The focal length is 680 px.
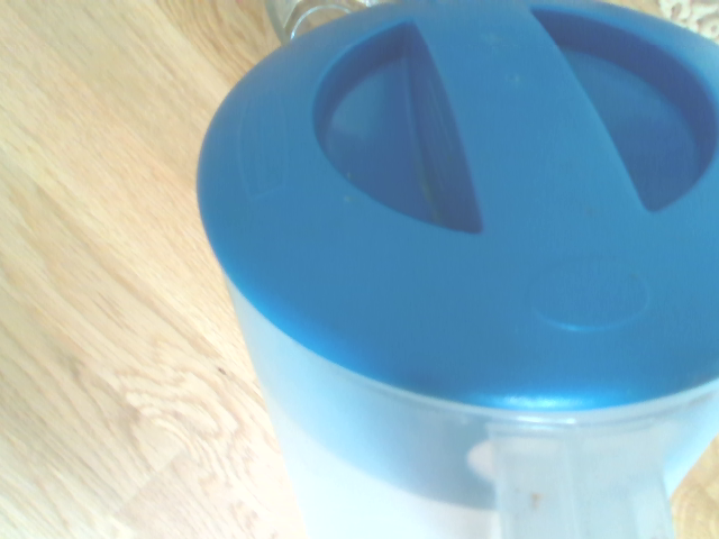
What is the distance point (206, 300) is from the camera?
36.7cm

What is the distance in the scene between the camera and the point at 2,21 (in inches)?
12.92

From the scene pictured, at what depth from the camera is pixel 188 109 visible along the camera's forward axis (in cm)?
34.9

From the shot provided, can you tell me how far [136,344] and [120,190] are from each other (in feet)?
0.27

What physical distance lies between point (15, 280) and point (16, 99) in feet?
0.29

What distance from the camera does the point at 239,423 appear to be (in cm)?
38.3

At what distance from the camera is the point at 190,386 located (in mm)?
374

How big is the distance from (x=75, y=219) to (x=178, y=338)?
80 millimetres

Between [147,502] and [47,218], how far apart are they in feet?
0.54

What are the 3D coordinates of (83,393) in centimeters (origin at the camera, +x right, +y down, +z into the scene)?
(-14.7, 6.9, 36.4)

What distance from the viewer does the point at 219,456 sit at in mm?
385

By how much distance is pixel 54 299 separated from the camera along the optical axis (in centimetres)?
35.2

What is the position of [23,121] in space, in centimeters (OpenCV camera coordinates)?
(-16.5, -7.0, 33.7)

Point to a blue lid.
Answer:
(472, 215)

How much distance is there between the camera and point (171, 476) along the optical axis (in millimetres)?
383
